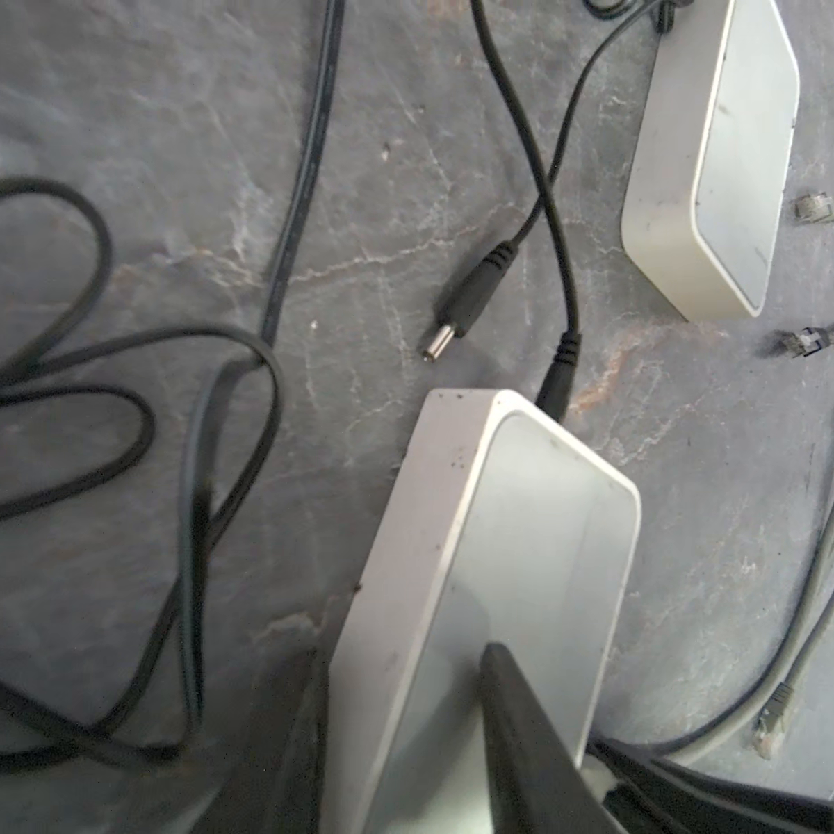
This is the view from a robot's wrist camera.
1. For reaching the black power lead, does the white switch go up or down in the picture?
Up
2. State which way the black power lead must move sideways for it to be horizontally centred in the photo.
Left
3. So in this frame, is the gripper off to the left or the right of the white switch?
Left
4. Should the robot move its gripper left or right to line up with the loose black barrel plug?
Right
